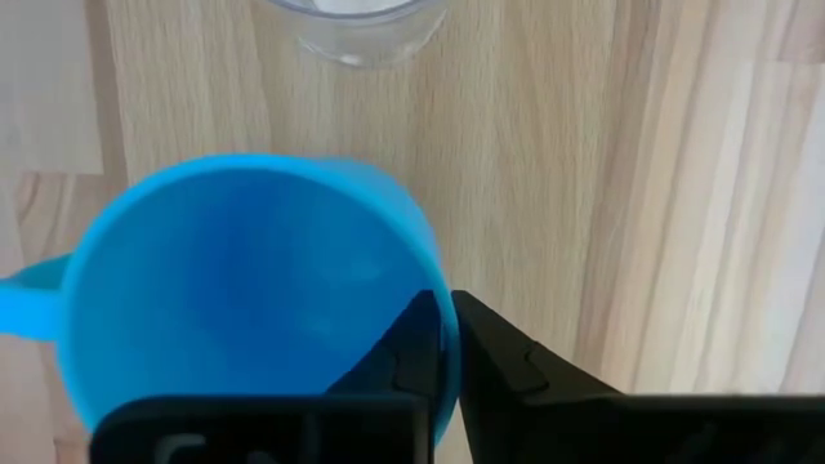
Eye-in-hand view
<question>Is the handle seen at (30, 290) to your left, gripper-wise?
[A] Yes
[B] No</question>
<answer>A</answer>
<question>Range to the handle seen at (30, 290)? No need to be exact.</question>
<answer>4in</answer>
